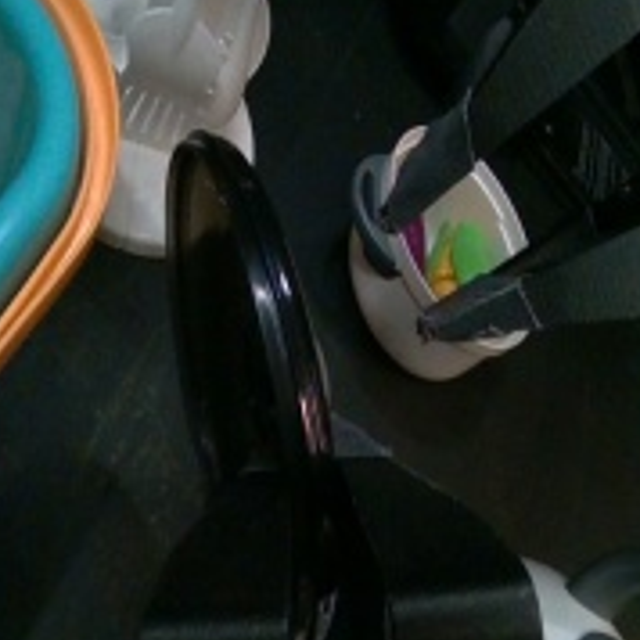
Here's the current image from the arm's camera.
how far away is the point at 444,436 from the camera in this shot
I need it in cm. Leave out the unit. 37.3
Using depth, how far is the point at 314,231 from the point at 34,393 (cm)? Leave out the unit. 19.2
Estimate the extra distance from the camera to the point at 314,231 compared with the point at 116,616. I need it in cm. Leave out the unit. 14.5
Depth of the point at 275,145 minus depth of the point at 34,393 (cm)? Leave out the unit. 13.9
